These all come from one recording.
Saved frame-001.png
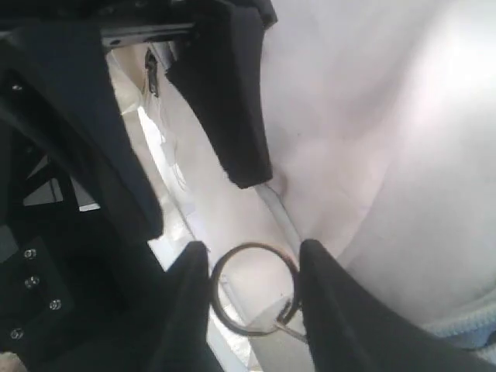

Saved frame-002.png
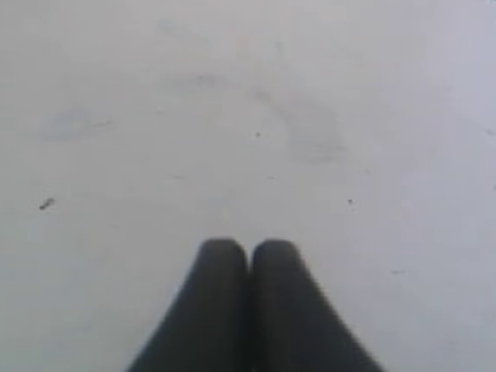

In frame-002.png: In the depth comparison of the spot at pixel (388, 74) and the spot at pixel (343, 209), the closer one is the spot at pixel (343, 209).
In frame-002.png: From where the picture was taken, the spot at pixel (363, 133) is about 39.8 cm away.
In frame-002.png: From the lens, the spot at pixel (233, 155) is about 37.9 cm away.
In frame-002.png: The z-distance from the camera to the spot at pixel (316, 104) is 41.2 cm.
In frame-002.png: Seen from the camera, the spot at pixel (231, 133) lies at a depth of 39.1 cm.
